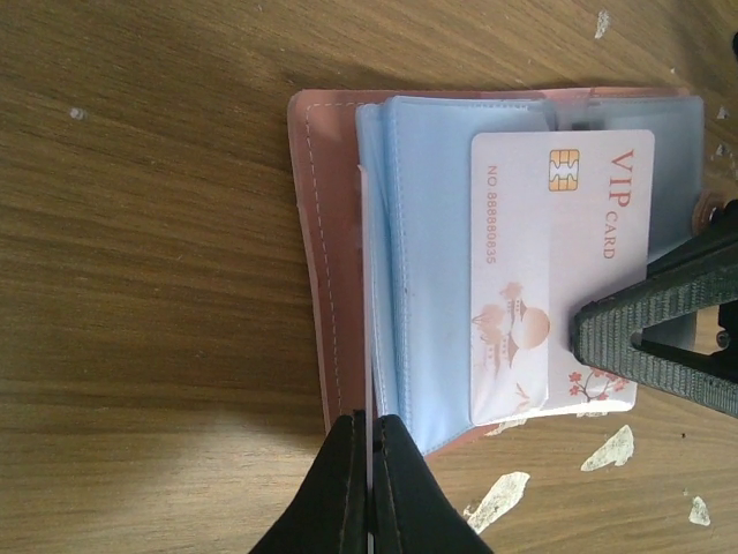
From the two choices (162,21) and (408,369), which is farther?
(408,369)

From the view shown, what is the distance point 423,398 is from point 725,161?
0.182m

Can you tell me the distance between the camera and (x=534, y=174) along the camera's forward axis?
0.404 ft

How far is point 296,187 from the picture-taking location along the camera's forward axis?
10.7 centimetres

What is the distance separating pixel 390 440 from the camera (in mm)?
79

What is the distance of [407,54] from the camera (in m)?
0.117

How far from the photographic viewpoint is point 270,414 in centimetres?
11.4

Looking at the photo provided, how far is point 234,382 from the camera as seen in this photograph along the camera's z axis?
109 mm

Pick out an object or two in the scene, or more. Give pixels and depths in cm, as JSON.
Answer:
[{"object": "VIP card", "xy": [564, 218], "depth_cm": 12.8}, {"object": "wood table", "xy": [151, 289], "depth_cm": 9.7}]

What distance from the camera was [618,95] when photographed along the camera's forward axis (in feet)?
0.501

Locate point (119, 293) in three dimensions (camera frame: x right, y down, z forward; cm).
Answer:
(-5.2, 0.2, 9.4)

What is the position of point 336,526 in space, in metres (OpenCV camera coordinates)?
(-0.004, 0.030, 0.055)

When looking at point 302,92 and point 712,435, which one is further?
point 712,435

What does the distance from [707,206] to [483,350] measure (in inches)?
4.39

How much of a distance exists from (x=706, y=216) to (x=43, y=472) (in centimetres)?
21.5

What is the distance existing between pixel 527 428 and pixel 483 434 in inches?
0.83

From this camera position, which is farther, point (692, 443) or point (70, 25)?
point (692, 443)

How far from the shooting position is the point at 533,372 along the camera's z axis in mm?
136
